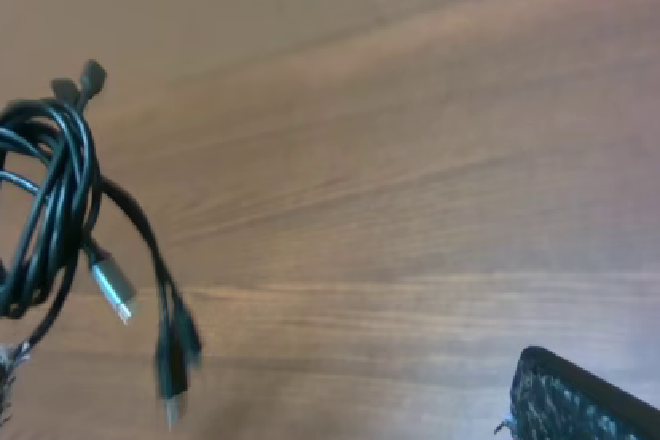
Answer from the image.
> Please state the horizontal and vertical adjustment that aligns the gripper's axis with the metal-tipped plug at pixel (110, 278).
2.8 inches to the left, 2.7 inches down
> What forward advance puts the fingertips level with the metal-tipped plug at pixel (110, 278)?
Roughly 5.0 inches
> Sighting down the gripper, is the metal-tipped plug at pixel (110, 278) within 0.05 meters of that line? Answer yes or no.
No
